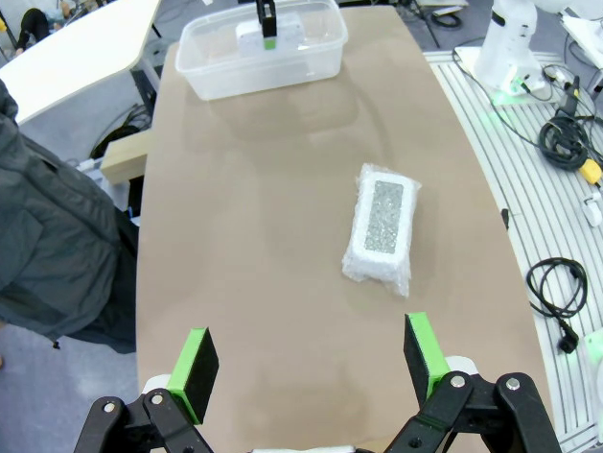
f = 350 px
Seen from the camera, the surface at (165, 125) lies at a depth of 66.1 centimeters.
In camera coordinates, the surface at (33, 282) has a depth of 46.5 centimeters.
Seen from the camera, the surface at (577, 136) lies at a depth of 66.3 centimeters.
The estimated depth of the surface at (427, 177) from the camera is 54.2 centimeters.
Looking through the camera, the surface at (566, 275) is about 56.6 centimeters away.
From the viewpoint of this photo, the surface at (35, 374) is 134.6 centimeters away.
